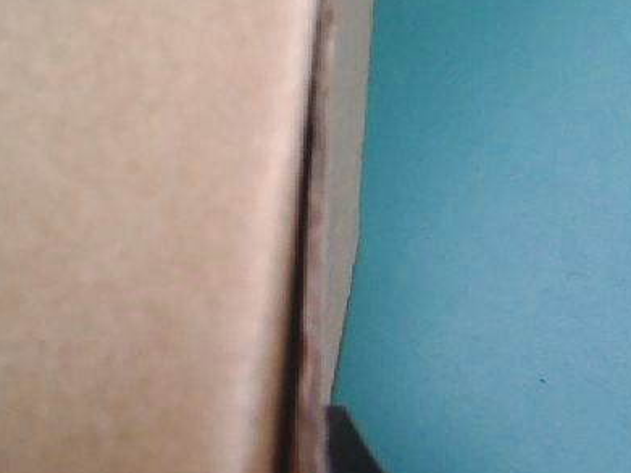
Which is nearer to us in this shot, point (363, 470) or point (384, 467)?
Answer:
point (363, 470)
Point (370, 147) — depth?
Answer:
roughly 264 millimeters
Estimate the camera's range to point (481, 159).
Answer:
roughly 259 millimeters
Estimate depth: point (530, 368).
Answer:
roughly 241 millimeters
Could you work out the distance between point (481, 159) and point (384, 467)?
Answer:
roughly 101 millimeters
How far into the scene is point (586, 318), counting from the camera?
Answer:
roughly 243 millimeters
Between point (370, 147) and point (552, 426), what's the distance?
Answer:
roughly 103 millimeters
